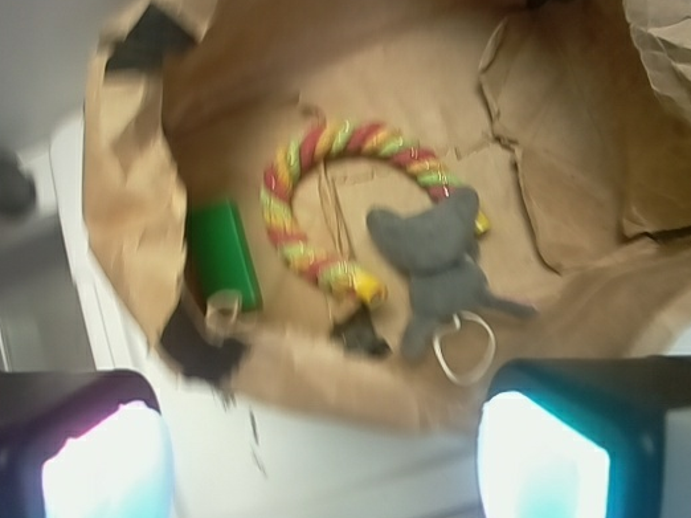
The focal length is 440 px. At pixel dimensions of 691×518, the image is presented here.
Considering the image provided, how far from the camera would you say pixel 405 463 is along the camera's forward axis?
0.239 meters

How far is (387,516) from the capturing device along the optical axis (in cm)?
23.7

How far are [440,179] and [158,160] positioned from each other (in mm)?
149

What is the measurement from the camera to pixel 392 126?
25.8 centimetres

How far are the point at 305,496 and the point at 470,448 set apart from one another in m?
0.094

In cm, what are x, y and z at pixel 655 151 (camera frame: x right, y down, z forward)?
(13.8, -4.7, 19.3)

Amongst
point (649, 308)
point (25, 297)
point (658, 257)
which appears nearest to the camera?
point (649, 308)

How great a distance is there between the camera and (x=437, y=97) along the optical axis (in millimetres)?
259

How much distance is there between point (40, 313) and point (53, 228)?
56mm

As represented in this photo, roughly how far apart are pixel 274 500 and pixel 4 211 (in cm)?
24.7

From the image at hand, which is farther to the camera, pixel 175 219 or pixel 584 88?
pixel 584 88

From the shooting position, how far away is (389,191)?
0.253m

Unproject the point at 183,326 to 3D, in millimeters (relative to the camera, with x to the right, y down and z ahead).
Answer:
(-51, 22, 136)

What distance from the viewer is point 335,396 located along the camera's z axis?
0.422 feet

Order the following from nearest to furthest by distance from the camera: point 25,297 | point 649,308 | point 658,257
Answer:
point 649,308 → point 658,257 → point 25,297

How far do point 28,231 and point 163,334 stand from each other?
0.665 feet

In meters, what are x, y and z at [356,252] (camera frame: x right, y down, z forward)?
(0.006, -0.004, 0.248)

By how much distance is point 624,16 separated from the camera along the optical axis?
159 mm

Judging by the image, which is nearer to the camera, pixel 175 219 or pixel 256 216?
pixel 175 219

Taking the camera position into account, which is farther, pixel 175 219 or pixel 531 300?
pixel 531 300

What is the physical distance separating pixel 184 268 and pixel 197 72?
14.2cm

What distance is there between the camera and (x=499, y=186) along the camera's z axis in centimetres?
25.3

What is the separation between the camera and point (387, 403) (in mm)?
127
